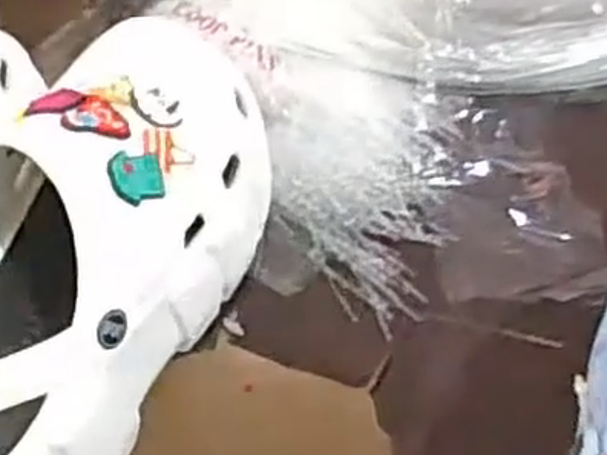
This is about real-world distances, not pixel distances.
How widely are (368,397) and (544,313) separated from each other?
3.62 inches

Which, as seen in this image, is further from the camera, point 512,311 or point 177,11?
point 177,11

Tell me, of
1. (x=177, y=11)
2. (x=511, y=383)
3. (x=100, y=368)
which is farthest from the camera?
(x=177, y=11)

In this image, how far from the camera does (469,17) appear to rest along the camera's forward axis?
1.727ft

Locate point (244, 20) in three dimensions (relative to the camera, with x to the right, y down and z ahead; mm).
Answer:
(-32, -112, 565)

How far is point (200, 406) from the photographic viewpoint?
465mm

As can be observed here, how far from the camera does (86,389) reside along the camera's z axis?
39.4cm

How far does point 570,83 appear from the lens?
0.534 metres

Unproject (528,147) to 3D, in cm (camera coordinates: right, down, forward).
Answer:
(11.3, -4.0, 52.9)

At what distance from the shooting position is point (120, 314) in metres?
0.399

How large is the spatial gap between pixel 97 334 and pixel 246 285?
0.111 metres

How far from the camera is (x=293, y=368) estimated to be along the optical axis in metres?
0.471

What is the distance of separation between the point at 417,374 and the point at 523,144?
138 mm

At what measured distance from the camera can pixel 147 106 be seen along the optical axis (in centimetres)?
44.5

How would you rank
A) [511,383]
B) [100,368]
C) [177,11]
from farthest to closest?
[177,11]
[511,383]
[100,368]

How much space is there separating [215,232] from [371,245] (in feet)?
0.285

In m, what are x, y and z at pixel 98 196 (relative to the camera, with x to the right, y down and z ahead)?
(-0.079, -0.012, 0.400)

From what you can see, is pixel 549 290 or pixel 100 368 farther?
pixel 549 290

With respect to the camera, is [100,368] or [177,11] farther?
[177,11]

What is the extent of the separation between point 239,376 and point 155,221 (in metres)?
0.093

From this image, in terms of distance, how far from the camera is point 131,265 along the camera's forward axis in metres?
0.408

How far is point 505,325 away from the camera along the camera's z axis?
47.8cm

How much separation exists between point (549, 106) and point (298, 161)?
0.132 meters
